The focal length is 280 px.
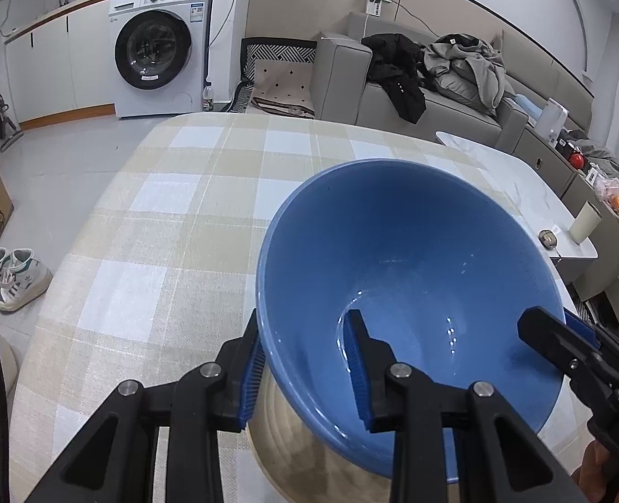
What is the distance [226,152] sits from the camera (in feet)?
1.497

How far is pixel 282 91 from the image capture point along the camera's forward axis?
2160 mm

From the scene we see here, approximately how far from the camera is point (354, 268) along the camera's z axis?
0.193 m

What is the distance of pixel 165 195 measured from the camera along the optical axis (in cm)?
36.0

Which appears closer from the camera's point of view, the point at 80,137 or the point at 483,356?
the point at 483,356

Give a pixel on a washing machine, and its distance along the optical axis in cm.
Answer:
(156, 45), 128.1 cm

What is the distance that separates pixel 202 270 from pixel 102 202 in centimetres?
22.2

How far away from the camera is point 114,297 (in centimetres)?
24.2

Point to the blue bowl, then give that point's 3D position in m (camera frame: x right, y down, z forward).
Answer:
(406,268), at (0.076, 0.013, 0.209)

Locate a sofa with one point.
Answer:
(429, 95)

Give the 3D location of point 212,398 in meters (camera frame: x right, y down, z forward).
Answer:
(-0.028, 0.042, 0.068)

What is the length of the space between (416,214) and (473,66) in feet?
7.397

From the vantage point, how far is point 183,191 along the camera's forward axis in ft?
1.217

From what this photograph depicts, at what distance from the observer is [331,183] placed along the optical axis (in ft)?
0.532

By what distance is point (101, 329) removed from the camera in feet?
0.703

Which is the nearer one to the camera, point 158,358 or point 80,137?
point 158,358

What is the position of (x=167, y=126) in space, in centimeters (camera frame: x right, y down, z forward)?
(-31.2, -27.4, 51.2)

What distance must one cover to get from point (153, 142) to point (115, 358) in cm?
42.8

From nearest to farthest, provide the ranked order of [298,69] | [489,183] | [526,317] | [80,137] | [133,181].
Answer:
[526,317], [133,181], [489,183], [80,137], [298,69]

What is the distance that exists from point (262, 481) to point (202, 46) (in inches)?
78.40
